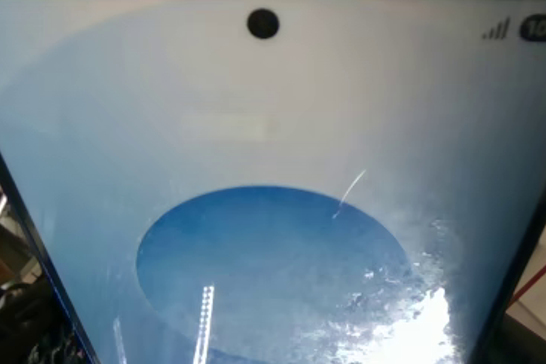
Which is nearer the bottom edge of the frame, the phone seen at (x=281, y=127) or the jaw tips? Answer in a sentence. The jaw tips are closer to the bottom edge than the phone seen at (x=281, y=127).
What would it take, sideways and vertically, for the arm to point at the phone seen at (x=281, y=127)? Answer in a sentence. Shift it 1 millimetre right and 51 millimetres up.
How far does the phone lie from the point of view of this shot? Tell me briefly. 58 millimetres, roughly.
